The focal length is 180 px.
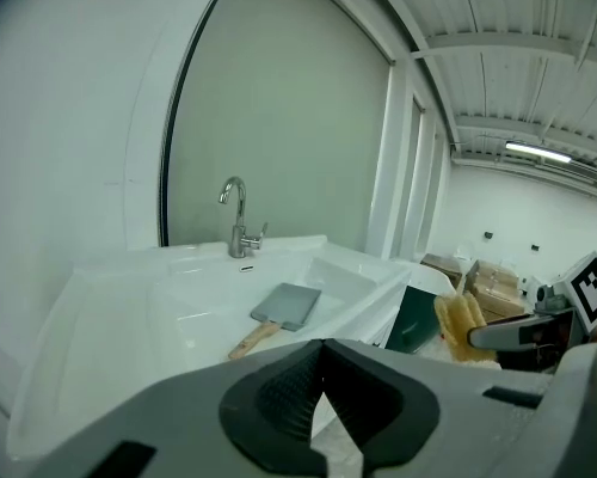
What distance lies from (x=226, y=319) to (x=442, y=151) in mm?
3785

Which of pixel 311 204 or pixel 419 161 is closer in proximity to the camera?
pixel 311 204

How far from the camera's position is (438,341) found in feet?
4.135

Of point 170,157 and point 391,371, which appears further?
point 170,157

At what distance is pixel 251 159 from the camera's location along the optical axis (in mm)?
786

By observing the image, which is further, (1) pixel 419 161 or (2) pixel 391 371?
(1) pixel 419 161

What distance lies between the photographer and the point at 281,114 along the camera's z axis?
817 mm

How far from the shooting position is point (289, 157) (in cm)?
91.3

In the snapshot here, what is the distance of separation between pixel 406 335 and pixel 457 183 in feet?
13.058

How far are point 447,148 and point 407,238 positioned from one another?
2234 mm

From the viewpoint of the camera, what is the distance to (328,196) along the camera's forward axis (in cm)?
118.1

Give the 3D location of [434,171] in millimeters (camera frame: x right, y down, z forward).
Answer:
(2335, -1237, 2585)

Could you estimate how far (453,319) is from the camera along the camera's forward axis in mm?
167

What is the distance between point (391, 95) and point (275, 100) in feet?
4.468

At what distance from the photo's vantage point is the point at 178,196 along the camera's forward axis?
24.80 inches

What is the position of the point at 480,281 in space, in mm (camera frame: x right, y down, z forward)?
(1947, 426, 1353)

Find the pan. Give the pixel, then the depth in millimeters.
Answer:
(283,306), 584 millimeters

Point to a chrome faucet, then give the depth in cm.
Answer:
(238, 239), 60.0 cm

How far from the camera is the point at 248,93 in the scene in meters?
0.691
